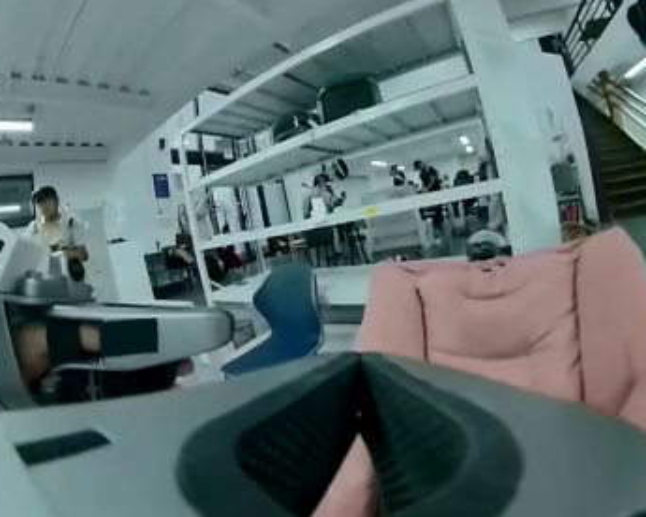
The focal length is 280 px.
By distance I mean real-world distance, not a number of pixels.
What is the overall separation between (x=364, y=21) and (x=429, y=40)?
1.405ft

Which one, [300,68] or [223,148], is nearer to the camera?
[300,68]

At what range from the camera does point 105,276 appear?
3.681 meters

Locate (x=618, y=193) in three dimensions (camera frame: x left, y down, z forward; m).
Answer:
(-3.481, -0.620, 2.217)

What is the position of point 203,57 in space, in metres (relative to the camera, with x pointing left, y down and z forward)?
(1.269, -1.936, 2.313)

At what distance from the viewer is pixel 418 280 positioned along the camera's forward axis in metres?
0.713

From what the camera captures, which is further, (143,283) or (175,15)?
(143,283)

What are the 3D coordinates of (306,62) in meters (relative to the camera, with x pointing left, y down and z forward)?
(0.114, -0.995, 1.242)

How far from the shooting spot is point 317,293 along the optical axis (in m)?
1.388

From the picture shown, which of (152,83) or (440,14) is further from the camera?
(152,83)

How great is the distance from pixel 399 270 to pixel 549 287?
1.210 ft

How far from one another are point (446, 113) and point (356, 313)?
5.183 feet

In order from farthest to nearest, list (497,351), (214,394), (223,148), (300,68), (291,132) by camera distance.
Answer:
(223,148), (291,132), (300,68), (497,351), (214,394)

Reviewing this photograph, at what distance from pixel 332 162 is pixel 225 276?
14.121 feet

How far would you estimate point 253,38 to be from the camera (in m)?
2.010

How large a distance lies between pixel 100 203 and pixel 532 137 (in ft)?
17.219

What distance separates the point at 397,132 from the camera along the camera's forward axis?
1530 mm

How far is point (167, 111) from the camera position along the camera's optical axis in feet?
9.674

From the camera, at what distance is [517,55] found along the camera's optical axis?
995mm

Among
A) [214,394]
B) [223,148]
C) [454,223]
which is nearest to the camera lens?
[214,394]

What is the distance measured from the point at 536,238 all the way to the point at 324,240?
254.8 centimetres

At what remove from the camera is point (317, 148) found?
1.567 meters

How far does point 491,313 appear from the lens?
566mm
